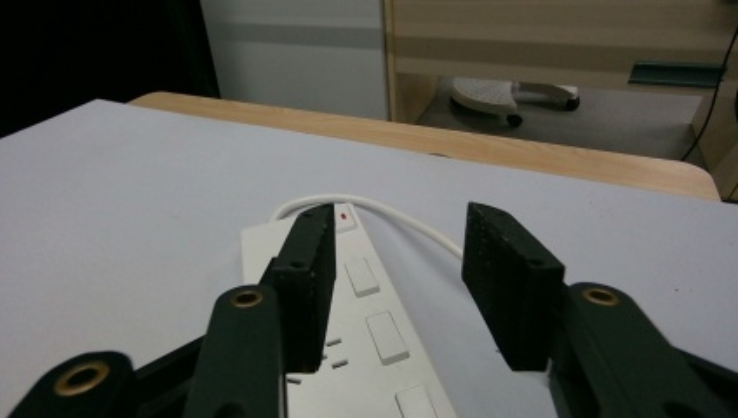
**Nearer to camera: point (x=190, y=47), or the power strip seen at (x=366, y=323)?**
the power strip seen at (x=366, y=323)

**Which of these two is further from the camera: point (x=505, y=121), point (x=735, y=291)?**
point (x=505, y=121)

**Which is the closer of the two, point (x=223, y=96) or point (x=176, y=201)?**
point (x=176, y=201)

